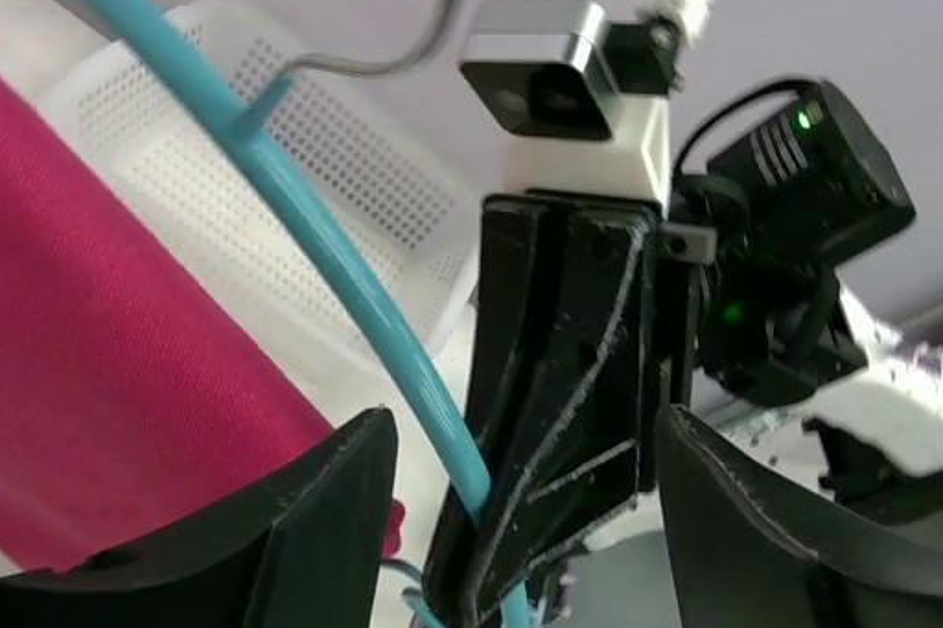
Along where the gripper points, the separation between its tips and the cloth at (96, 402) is 4.7 cm.
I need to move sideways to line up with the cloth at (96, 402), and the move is 13.6 cm left.
